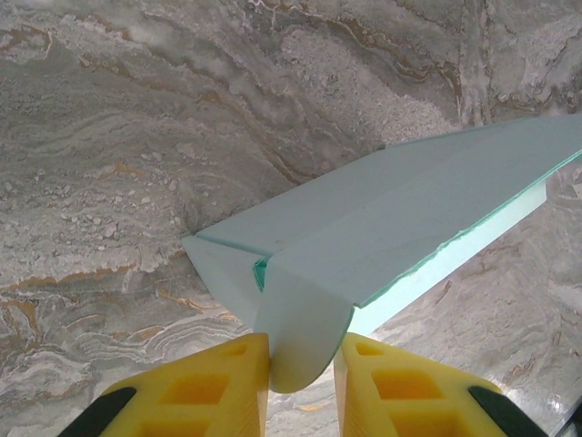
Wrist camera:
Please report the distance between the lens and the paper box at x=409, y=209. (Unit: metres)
0.106 m, roughly.
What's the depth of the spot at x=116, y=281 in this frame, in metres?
0.178 m from the camera.
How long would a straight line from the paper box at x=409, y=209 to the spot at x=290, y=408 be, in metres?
Estimated: 0.171 m.
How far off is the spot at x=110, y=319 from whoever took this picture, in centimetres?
Its depth is about 17.6 cm.
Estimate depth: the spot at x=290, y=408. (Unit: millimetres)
It's roughly 221 mm from the lens.
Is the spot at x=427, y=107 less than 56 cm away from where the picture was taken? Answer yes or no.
yes
